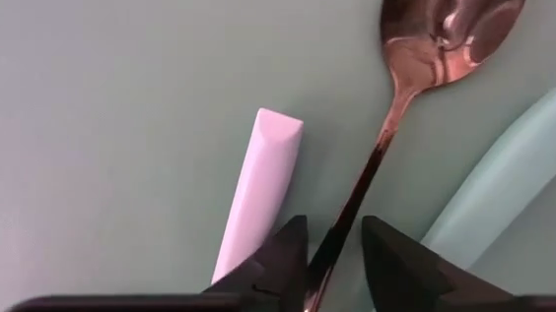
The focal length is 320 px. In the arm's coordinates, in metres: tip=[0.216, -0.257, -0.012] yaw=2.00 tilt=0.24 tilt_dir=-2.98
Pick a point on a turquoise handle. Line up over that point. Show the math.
Turquoise handle: pixel (510, 161)
Going straight down, the gripper lands at: (335, 228)
Offset right in the picture ≈ 0.054 m
Offset up in the picture ≈ 0.022 m
Picture right, in the arm's axes = (cos(yaw), sin(yaw)) = (cos(2.00), sin(2.00)) = (-0.416, 0.909)
Picture up, in the arm's axes = (-sin(yaw), cos(yaw)) = (-0.909, -0.416)
Move = offset right · picture right + offset up · picture up = 0.054 · (-0.416, 0.909) + 0.022 · (-0.909, -0.416) = (-0.042, 0.040) m
Goal = tip + move = (0.216, -0.257) + (-0.042, 0.040) = (0.174, -0.217) m
Length of the move = √((-0.042)² + 0.040²) = 0.058 m
Lined up to begin with (within 0.02 m)? 0.058 ≥ 0.02, so no
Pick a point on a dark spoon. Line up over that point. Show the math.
Dark spoon: pixel (383, 150)
Going straight down, the gripper lands at: (335, 228)
Offset right in the picture ≈ 0.014 m
Offset up in the picture ≈ 0.026 m
Picture right, in the arm's axes = (cos(yaw), sin(yaw)) = (cos(2.00), sin(2.00)) = (-0.416, 0.909)
Picture up, in the arm's axes = (-sin(yaw), cos(yaw)) = (-0.909, -0.416)
Move = offset right · picture right + offset up · picture up = 0.014 · (-0.416, 0.909) + 0.026 · (-0.909, -0.416) = (-0.029, 0.002) m
Goal = tip + move = (0.216, -0.257) + (-0.029, 0.002) = (0.187, -0.255) m
Length of the move = √((-0.029)² + 0.002²) = 0.029 m
Lined up to begin with (within 0.02 m)? 0.029 ≥ 0.02, so no
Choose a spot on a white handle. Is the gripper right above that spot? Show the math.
White handle: pixel (254, 180)
Going straight down, the gripper lands at: (335, 228)
Offset right in the picture ≈ -0.027 m
Offset up in the picture ≈ 0.019 m
Picture right, in the arm's axes = (cos(yaw), sin(yaw)) = (cos(2.00), sin(2.00)) = (-0.416, 0.909)
Picture up, in the arm's axes = (-sin(yaw), cos(yaw)) = (-0.909, -0.416)
Move = offset right · picture right + offset up · picture up = -0.027 · (-0.416, 0.909) + 0.019 · (-0.909, -0.416) = (-0.006, -0.032) m
Goal = tip + move = (0.216, -0.257) + (-0.006, -0.032) = (0.210, -0.289) m
Length of the move = √((-0.006)² + (-0.032)²) = 0.033 m
Lined up (within 0.02 m)? 0.033 ≥ 0.02, so no
